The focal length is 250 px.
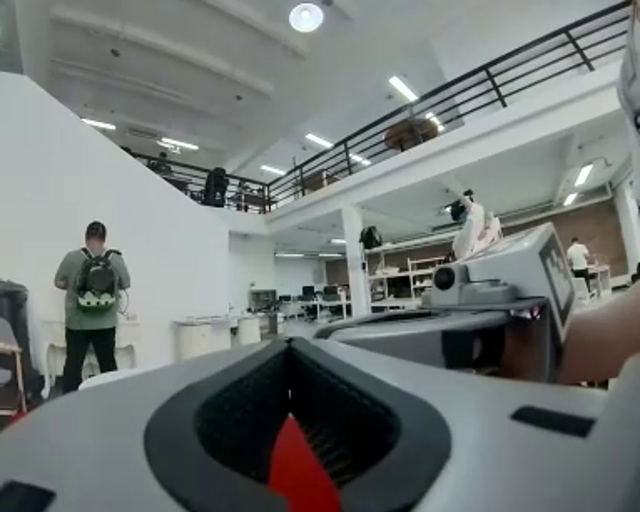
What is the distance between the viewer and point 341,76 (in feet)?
14.452

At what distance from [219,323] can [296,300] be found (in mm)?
4321

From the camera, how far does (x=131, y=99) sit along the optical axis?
4104 millimetres

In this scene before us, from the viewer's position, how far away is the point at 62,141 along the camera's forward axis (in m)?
1.704

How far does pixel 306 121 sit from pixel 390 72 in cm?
220.4

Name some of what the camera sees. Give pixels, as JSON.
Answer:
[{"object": "backpack", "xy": [96, 300]}]

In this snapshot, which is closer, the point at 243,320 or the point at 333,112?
the point at 243,320

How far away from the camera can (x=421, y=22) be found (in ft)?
10.066

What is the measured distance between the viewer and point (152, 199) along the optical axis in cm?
265.6

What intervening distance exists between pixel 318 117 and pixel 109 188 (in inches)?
188.34

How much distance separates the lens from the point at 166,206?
9.284 feet

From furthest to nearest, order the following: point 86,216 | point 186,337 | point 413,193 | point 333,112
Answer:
1. point 333,112
2. point 413,193
3. point 186,337
4. point 86,216

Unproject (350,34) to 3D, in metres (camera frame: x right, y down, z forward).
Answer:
(0.652, -3.914, 3.528)

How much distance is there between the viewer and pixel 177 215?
299.2cm

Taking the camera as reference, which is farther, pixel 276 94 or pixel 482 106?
pixel 276 94

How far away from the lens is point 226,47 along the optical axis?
364.1cm

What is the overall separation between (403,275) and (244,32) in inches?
200.67

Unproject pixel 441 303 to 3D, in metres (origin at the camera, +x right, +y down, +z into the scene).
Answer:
(0.100, 0.040, 0.200)
